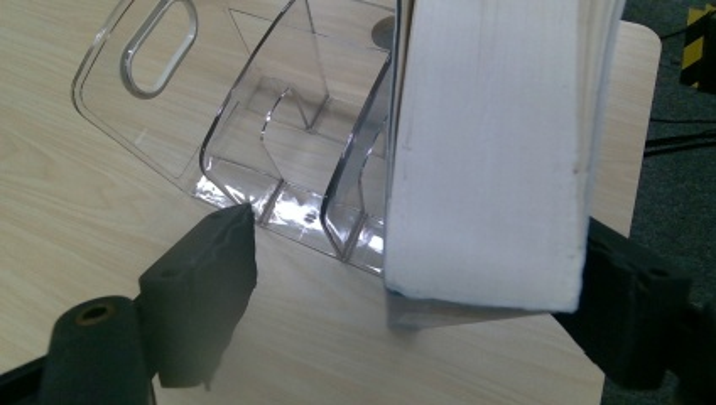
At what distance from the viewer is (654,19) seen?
122.8 centimetres

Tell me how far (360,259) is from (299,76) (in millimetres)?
156

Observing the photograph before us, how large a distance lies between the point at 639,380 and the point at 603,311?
1.3 centimetres

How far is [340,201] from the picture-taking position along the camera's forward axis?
21.7cm

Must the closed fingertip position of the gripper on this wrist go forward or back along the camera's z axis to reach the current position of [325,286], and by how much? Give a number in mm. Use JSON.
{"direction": "forward", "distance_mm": 185}

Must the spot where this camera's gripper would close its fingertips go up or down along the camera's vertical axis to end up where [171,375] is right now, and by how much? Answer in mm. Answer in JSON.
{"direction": "down", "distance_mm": 25}

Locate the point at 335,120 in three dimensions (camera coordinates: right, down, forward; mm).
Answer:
(-21, -77, 350)

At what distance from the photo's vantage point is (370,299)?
29.0 centimetres

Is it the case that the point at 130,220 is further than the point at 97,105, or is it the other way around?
the point at 130,220

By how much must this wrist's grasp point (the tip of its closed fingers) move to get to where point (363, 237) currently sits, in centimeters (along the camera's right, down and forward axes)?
(-0.3, 2.3, 19.4)

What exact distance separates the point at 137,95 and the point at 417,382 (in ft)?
0.920

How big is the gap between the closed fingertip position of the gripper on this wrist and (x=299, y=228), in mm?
212

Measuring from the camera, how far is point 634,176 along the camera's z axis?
12.27 inches

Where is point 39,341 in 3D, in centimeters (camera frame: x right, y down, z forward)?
(-26.5, 11.7, 30.4)

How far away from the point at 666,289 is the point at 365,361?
24.2 centimetres

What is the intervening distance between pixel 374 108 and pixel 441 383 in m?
0.202

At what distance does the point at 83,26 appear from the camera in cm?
42.1

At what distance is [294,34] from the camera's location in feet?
0.847

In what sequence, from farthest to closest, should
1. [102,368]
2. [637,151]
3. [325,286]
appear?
[637,151] → [325,286] → [102,368]

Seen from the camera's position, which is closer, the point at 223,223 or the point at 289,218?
the point at 223,223

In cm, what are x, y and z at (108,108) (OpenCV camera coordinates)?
(-15.7, -5.9, 23.0)

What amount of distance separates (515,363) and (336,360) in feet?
0.433

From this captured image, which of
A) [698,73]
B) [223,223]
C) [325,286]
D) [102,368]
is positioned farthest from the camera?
[698,73]

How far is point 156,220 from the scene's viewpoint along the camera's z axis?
33.1cm

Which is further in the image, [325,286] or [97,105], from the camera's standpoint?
[325,286]

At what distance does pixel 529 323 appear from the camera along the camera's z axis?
0.906 feet

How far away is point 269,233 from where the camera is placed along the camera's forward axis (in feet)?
1.040
